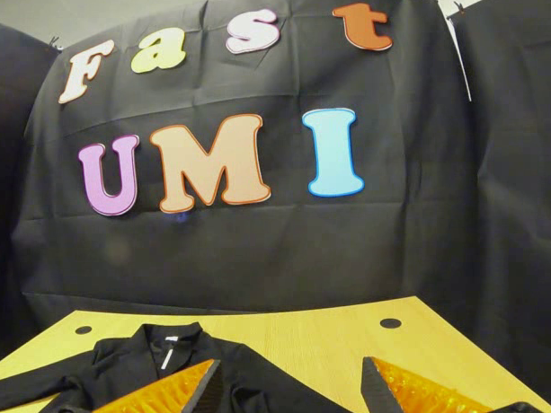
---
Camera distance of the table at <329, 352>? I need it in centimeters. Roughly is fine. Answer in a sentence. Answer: The estimated depth of the table at <329, 352> from the camera is 52 cm.
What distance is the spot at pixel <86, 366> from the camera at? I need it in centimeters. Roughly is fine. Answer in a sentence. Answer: The photo places the spot at pixel <86, 366> at a depth of 44 cm.
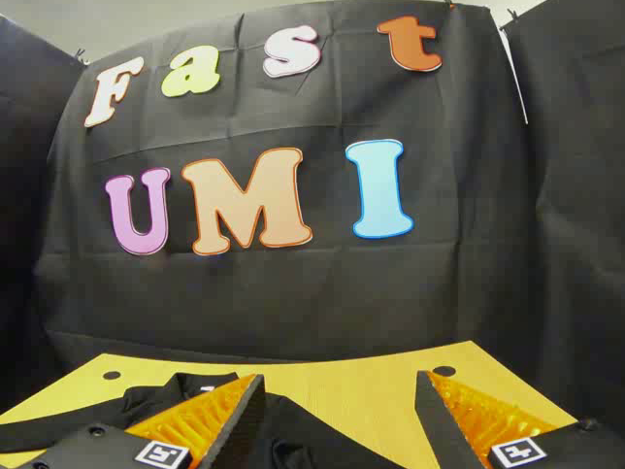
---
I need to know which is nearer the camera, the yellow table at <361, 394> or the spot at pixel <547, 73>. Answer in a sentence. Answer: Comparing the yellow table at <361, 394> and the spot at pixel <547, 73>, the smaller distance from the camera belongs to the yellow table at <361, 394>.
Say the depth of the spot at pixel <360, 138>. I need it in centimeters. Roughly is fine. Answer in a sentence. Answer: From the viewpoint of this photo, the spot at pixel <360, 138> is 90 cm away.
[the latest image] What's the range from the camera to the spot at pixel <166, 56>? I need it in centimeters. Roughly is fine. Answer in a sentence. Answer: Along the camera's viewing axis, the spot at pixel <166, 56> is 94 cm out.
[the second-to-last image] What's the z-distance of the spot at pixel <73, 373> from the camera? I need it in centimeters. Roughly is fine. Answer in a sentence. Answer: From where the picture was taken, the spot at pixel <73, 373> is about 40 cm away.
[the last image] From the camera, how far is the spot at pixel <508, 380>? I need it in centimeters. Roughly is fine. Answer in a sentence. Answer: Along the camera's viewing axis, the spot at pixel <508, 380> is 52 cm out.
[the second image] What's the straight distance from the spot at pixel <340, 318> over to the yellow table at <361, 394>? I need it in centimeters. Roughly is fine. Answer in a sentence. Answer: The vector from the spot at pixel <340, 318> to the yellow table at <361, 394> has a length of 33 cm.
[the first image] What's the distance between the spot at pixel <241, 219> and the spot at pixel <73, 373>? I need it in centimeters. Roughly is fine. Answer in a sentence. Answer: Going straight from the spot at pixel <241, 219> to the spot at pixel <73, 373> covers 68 cm.
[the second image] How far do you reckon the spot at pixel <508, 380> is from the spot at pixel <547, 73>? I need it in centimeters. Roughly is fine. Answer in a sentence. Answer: The 3D distance between the spot at pixel <508, 380> and the spot at pixel <547, 73> comes to 102 cm.
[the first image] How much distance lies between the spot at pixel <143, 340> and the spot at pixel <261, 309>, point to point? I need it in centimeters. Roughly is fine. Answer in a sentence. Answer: The distance from the spot at pixel <143, 340> to the spot at pixel <261, 309> is 42 cm.
